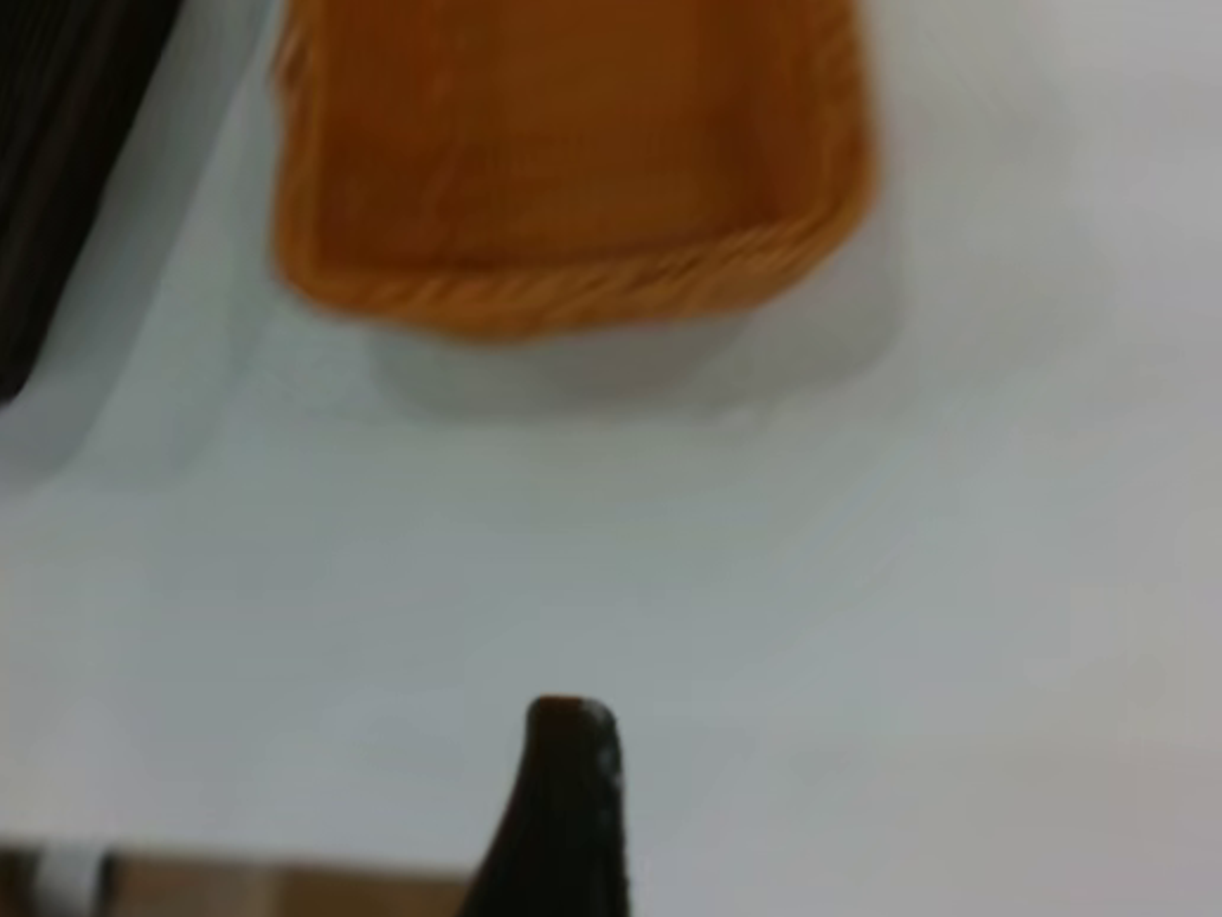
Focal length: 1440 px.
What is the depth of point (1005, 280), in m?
0.49
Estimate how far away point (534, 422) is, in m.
0.52
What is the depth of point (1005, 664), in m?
0.45
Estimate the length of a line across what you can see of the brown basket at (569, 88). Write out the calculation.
Physical span ≈ 19.2 cm
Edges: (283, 80), (863, 80)
Span in pixels = 863 − 283 = 580 px
